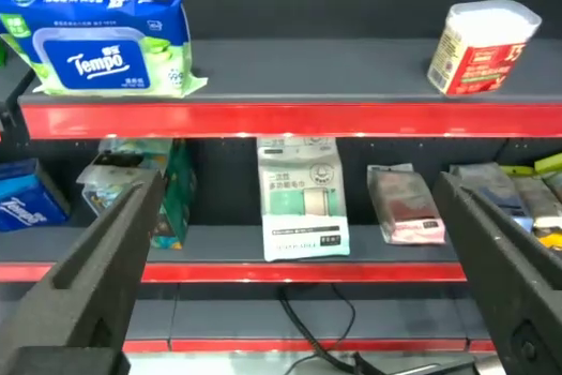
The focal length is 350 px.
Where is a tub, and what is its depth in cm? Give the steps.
Location: (481, 45)
Opposite edges: (445, 24), (512, 68)
Apparent size = √((512 − 445)² + (68 − 24)²) = 80 px
Physical size ≈ 8.8 cm
Depth = focal length × physical size ÷ apparent size = 350 × 8.8 ÷ 80 = 38.5 cm
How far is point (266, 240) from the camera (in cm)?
69.8
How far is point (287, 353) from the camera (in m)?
1.084
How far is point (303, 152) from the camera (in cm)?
74.4
